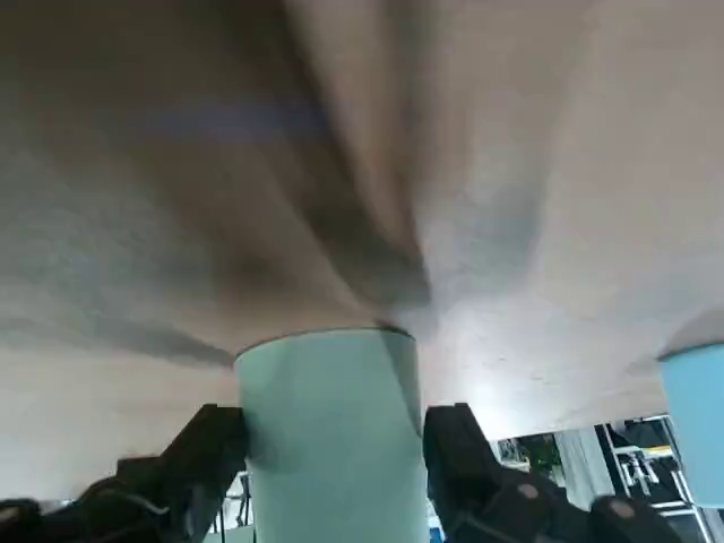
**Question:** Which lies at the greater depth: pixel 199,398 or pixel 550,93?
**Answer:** pixel 199,398

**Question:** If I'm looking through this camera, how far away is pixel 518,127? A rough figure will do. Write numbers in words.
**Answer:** seventy-three millimetres

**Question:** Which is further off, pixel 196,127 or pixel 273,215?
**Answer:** pixel 273,215

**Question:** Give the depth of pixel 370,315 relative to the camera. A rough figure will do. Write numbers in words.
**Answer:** one hundred forty-four millimetres

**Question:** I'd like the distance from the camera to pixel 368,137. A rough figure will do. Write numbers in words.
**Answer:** seventy-one millimetres

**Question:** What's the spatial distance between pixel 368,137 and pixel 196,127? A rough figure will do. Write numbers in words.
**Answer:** twenty-seven millimetres

